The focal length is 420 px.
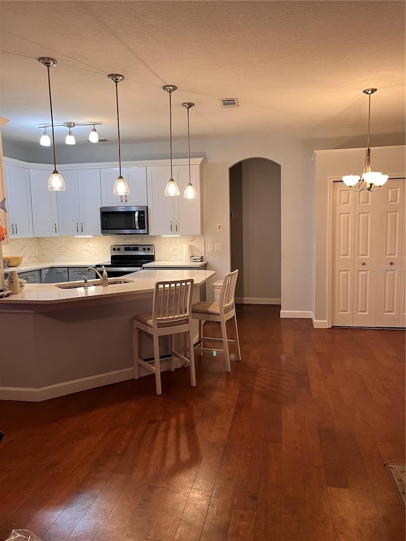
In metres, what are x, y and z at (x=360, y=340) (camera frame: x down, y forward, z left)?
(0.85, 5.11, -1.92)

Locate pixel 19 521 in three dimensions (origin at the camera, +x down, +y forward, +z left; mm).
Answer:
(1250, 2092, 914)

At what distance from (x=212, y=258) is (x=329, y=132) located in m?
2.47

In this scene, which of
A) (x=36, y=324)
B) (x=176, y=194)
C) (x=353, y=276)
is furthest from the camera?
(x=353, y=276)

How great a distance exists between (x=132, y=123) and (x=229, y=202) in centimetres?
193

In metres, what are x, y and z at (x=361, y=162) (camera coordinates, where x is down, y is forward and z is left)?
(-1.40, 5.43, -2.05)

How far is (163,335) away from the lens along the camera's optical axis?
147 inches

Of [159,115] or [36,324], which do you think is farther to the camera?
[159,115]

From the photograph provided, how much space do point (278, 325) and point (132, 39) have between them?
4167 millimetres

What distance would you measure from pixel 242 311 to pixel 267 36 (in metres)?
4.67

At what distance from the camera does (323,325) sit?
5707mm

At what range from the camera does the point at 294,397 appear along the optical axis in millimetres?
3494

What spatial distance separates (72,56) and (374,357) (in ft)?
13.1

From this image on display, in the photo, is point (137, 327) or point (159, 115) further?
point (159, 115)

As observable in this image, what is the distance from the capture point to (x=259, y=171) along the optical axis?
7.26 metres

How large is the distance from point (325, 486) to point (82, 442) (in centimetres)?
157

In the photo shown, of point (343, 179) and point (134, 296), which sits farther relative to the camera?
point (343, 179)

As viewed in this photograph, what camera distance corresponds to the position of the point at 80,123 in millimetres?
5242

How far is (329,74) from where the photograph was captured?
141 inches

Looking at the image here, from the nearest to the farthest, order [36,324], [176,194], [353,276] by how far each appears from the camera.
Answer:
1. [36,324]
2. [176,194]
3. [353,276]

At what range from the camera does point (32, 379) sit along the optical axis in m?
3.49

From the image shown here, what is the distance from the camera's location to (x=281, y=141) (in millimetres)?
6121

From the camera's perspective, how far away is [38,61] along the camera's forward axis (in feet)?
10.5
